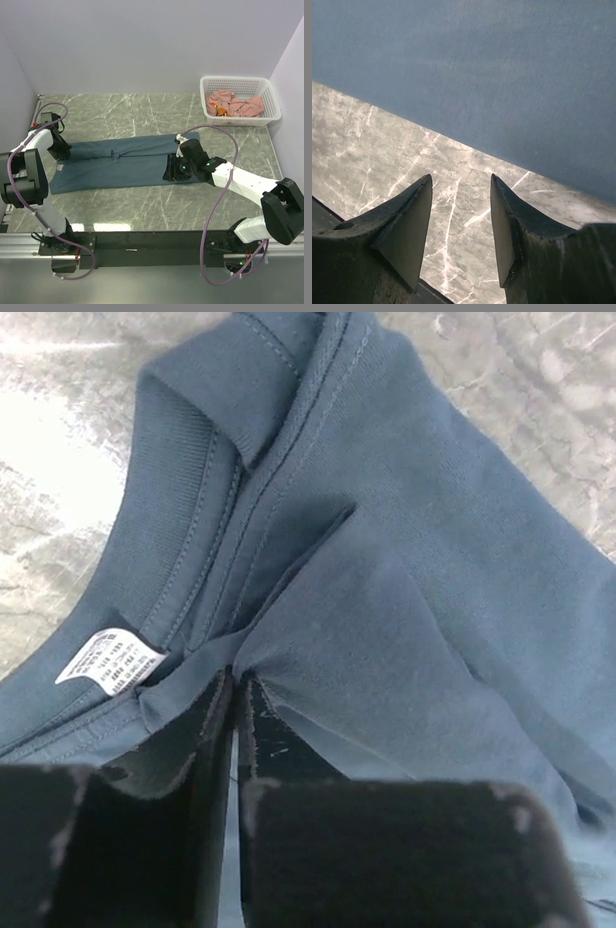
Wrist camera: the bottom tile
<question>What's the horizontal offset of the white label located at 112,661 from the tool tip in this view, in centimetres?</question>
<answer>left by 4.2 cm</answer>
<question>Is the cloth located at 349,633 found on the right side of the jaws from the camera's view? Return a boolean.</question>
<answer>true</answer>
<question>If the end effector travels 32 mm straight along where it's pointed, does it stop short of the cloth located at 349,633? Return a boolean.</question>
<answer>false</answer>
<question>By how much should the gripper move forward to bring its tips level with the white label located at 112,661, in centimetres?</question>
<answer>about 1.3 cm</answer>
